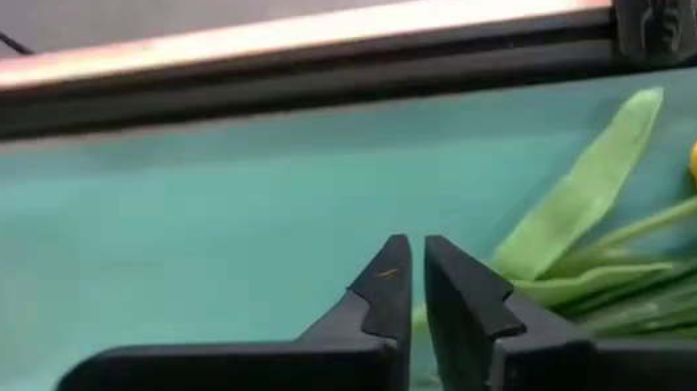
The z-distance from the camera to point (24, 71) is 20.2 centimetres.
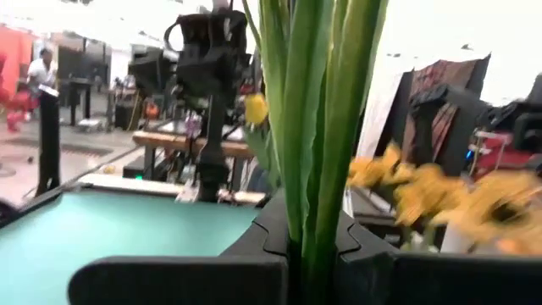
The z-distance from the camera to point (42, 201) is 63.0 centimetres.
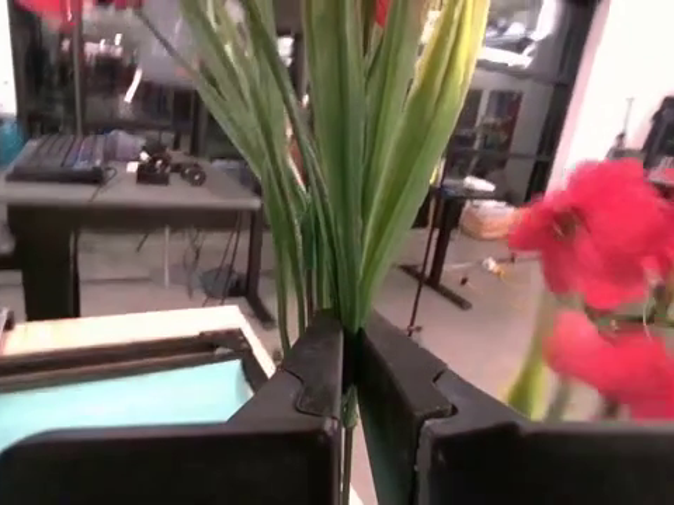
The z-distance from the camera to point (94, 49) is 294.7 centimetres.
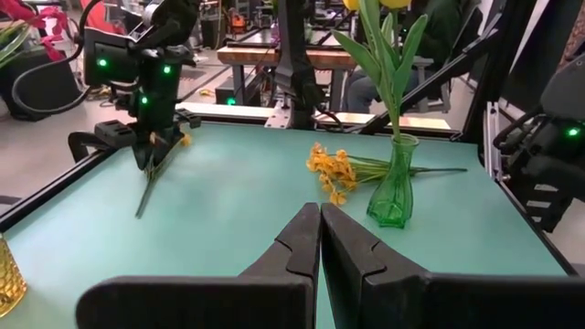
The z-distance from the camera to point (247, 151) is 60.7 centimetres.
